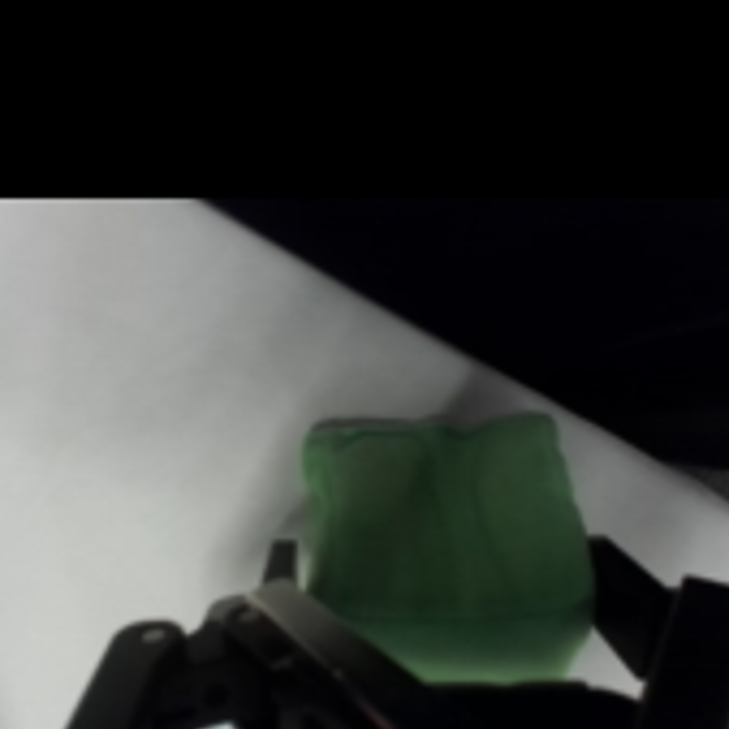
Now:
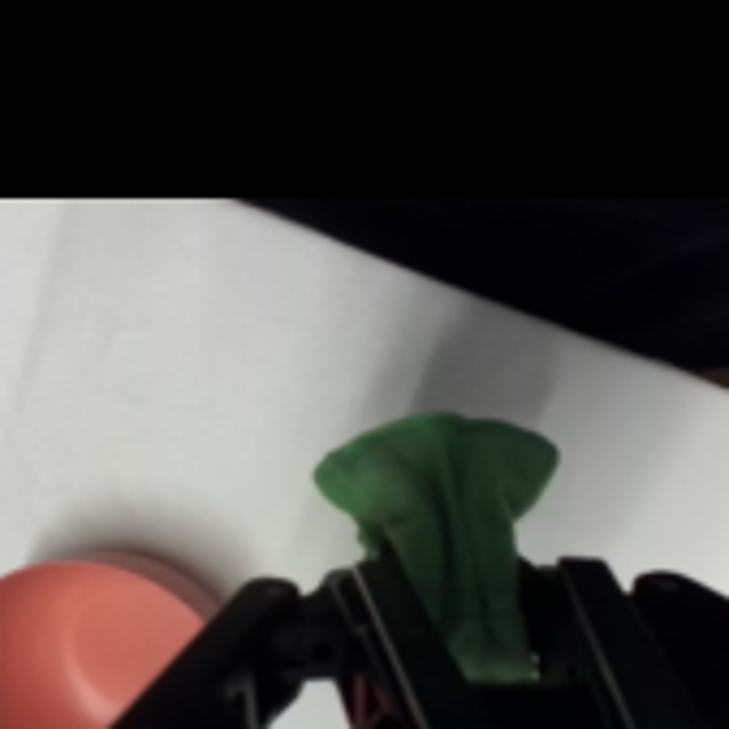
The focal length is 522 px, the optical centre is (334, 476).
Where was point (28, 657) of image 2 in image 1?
out of view
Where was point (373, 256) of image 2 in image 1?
[250, 230]
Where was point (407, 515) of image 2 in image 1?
moved
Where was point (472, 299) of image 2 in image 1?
[414, 335]
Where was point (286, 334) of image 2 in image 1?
[80, 342]
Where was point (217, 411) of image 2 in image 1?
out of view
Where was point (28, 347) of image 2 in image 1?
out of view
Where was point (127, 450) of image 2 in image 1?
out of view
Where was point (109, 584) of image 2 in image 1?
out of view
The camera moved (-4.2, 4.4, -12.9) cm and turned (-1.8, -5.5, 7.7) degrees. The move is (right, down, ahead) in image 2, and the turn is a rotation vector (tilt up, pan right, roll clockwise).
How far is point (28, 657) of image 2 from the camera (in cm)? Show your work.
Same point in image 1: out of view, so can't triangulate
Depth ≈ 33.0 cm
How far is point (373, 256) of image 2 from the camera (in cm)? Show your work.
Same point in image 1: (250, 230)
Lens distortion: small
Without the rotation = (250, 230) rotated by (1.8, 5.5, -7.7) degrees = (267, 223)
Shift in x = 267 - 373 = -106 px
Pixels from centre = 267 - 334 = -67 px
Depth = (focal length · move right - pixels from centre · move ahead) / shift = (522 · (-4.2) - (-67) · (-12.9)) / (-106) = (-2192.4 - 864.3) / (-106) = -3056.7 / (-106) = 28.8 cm
